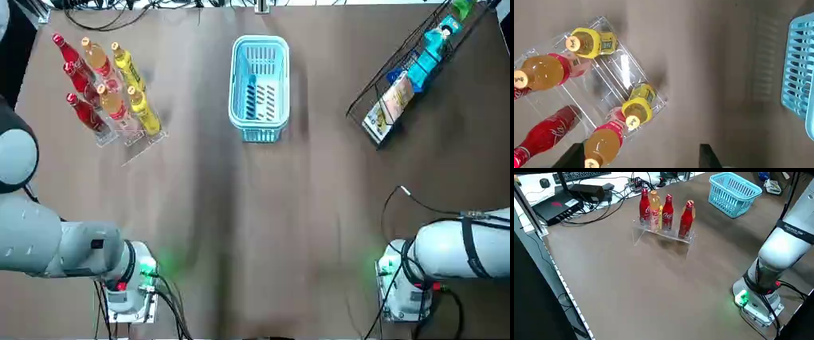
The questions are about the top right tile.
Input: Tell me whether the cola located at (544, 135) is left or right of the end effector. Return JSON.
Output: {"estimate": "left"}
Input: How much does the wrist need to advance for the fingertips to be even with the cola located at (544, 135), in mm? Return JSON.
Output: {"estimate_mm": 172}
